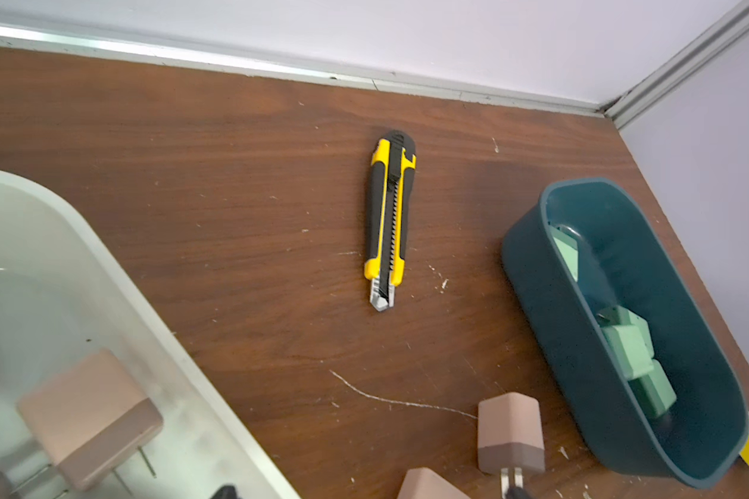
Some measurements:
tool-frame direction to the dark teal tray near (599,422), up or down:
down
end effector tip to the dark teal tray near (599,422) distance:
0.293 m
